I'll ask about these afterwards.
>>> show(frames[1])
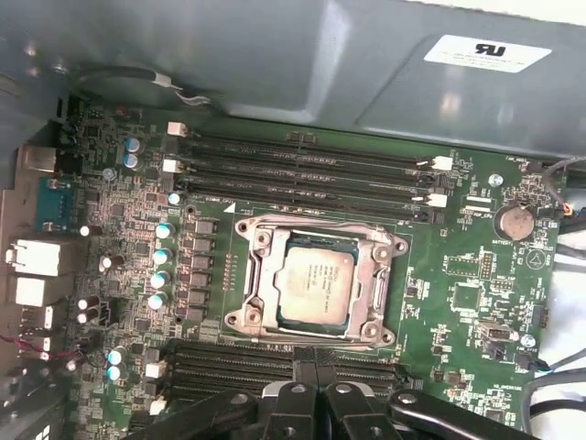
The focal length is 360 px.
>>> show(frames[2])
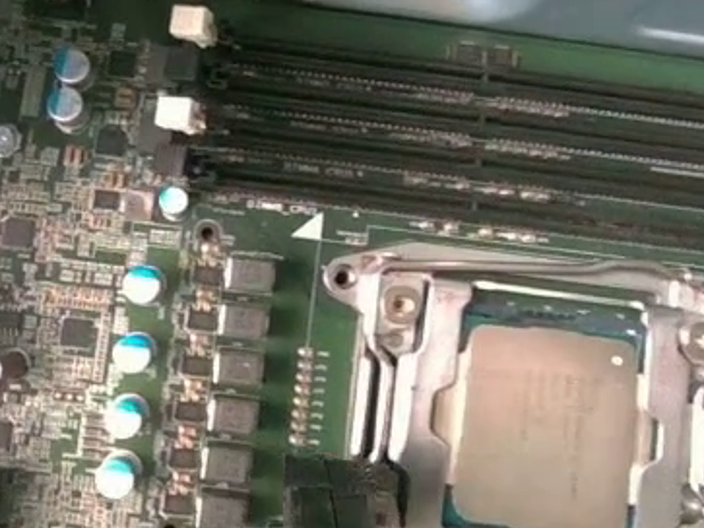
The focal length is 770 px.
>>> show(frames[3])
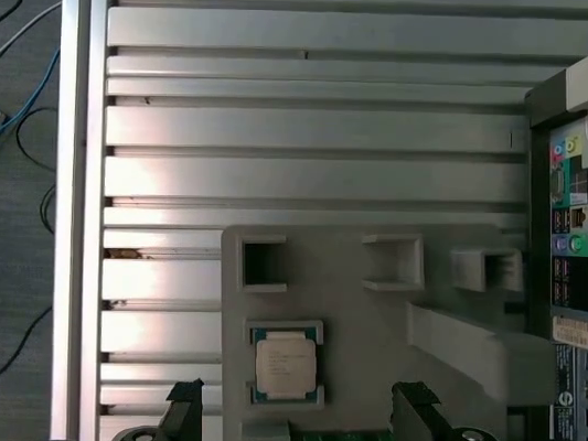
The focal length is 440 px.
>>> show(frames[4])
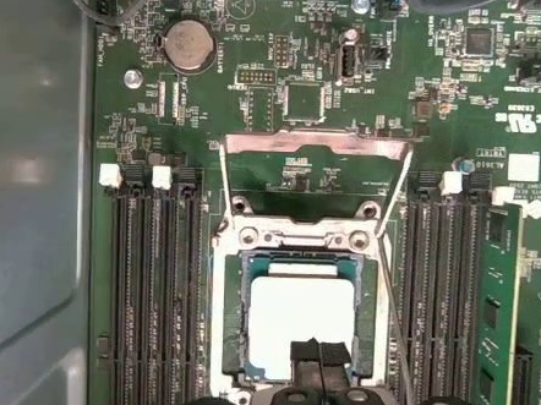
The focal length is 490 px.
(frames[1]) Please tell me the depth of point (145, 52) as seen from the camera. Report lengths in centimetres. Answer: It's about 14.2 cm away.
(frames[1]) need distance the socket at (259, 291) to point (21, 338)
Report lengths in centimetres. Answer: Just about 13.7 cm.
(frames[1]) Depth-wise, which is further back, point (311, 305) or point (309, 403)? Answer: Point (311, 305) is further away.
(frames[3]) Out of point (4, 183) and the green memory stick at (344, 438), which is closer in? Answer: The green memory stick at (344, 438), I think.
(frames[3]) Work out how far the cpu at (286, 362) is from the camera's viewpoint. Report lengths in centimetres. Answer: Looks like 31.2 cm.
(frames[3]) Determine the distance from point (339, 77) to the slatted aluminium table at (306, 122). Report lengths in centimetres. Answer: Looks like 4.5 cm.
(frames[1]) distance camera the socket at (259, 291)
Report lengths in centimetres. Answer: Around 21.4 cm.
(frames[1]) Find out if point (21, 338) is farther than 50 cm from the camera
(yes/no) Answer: No
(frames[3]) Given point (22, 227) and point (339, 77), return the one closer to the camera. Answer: Point (339, 77) is in front.
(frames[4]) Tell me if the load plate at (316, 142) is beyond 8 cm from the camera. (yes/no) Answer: Yes
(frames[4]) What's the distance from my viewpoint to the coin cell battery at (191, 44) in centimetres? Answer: Maybe 19.8 cm.
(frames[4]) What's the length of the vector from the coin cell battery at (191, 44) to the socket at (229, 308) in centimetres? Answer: Roughly 11.3 cm.
